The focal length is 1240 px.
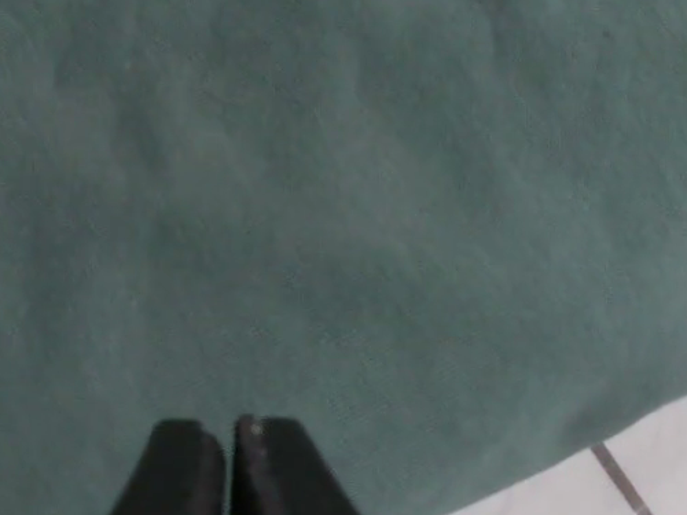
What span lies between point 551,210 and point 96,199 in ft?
0.260

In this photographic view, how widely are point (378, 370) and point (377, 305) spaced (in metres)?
0.011

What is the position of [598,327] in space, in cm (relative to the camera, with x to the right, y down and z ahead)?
(4.4, 1.2, 22.5)

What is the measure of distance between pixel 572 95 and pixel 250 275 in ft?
0.209

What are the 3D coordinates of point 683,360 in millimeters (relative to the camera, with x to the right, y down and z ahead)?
(59, 18, 228)

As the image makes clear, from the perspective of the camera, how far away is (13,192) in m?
0.212

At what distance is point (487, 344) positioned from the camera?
22.2cm

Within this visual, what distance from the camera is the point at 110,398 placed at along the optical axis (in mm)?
219

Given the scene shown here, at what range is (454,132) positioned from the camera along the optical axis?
218 mm

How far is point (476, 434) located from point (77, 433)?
7.1cm

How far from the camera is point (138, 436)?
0.220 meters

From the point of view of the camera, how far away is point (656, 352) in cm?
22.7

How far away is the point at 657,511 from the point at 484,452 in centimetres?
3.4

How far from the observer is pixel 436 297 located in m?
0.220

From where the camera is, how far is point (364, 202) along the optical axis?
0.713 feet

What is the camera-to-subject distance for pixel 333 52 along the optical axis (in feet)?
0.700

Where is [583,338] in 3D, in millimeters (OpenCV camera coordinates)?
(42, 14, 225)
